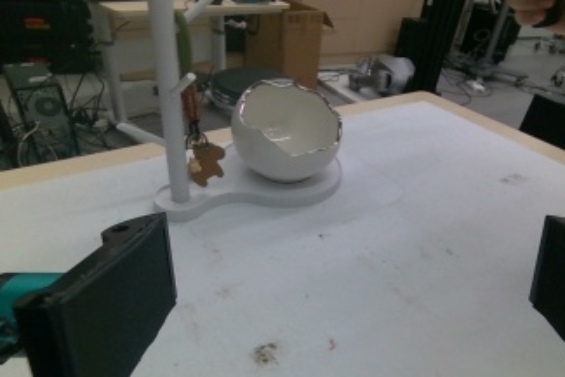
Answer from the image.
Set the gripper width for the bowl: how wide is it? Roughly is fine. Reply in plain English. I'd estimate 129 mm.
